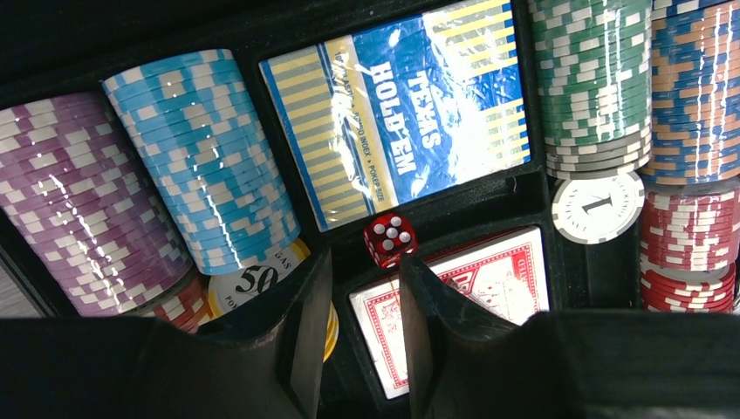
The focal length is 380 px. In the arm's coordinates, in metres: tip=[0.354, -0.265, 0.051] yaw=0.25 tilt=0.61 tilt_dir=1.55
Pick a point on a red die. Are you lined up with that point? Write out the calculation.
Red die: at (389, 235)
Where the gripper would land if lowered straight down: (357, 246)
Error right in the image ≈ 0.012 m
Error up in the image ≈ 0.006 m
Image right, in the arm's axes = (cos(yaw), sin(yaw)) = (cos(0.25), sin(0.25)) = (0.969, 0.247)
Image up, in the arm's axes = (-sin(yaw), cos(yaw)) = (-0.247, 0.969)
Move = error right * image right + error up * image up = 0.012 * (0.969, 0.247) + 0.006 * (-0.247, 0.969) = (0.010, 0.009) m
Target = tip + move = (0.354, -0.265) + (0.010, 0.009) = (0.364, -0.256) m
Length of the move = sqrt(0.010^2 + 0.009^2) = 0.013 m
Lined up (within 0.02 m)? 0.013 < 0.02, so yes
